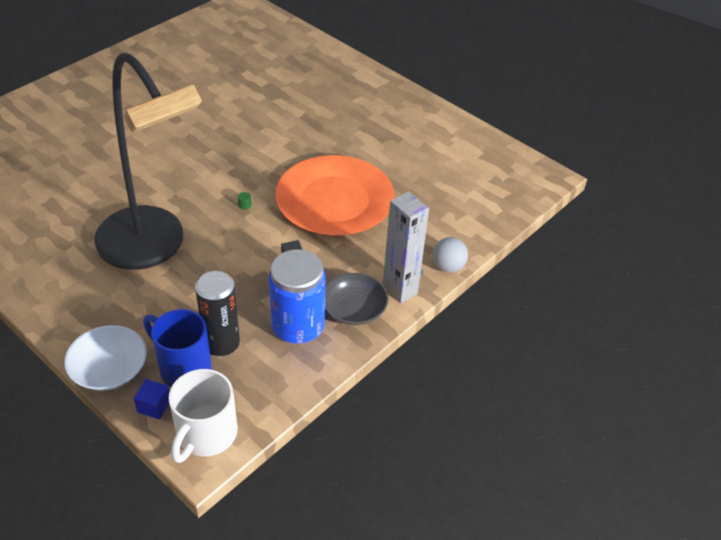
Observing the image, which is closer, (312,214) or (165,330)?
(165,330)

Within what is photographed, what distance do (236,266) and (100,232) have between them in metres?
0.230

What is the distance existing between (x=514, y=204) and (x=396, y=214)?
353 mm

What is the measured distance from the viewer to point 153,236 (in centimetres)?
138.2

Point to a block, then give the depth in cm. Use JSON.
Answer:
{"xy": [152, 399], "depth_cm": 115.1}

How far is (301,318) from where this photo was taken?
48.07 inches

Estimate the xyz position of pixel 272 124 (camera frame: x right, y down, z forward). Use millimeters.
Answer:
(-167, -276, 1622)

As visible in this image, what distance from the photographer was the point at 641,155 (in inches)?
108.15

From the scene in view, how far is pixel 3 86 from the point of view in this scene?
9.380ft

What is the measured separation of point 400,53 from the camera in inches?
121.69

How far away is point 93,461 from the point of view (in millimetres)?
1920

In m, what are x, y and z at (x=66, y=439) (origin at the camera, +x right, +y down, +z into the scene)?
(-0.671, 0.388, 1.955)

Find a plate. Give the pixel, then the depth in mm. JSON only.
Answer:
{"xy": [334, 195], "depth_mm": 1489}

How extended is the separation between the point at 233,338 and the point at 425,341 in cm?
103.0

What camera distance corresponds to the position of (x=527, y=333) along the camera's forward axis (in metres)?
2.223

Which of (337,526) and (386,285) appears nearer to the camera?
(386,285)

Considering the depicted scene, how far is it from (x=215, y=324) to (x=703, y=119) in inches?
88.77

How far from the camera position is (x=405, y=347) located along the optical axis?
217.6 centimetres

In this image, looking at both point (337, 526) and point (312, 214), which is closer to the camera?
point (312, 214)
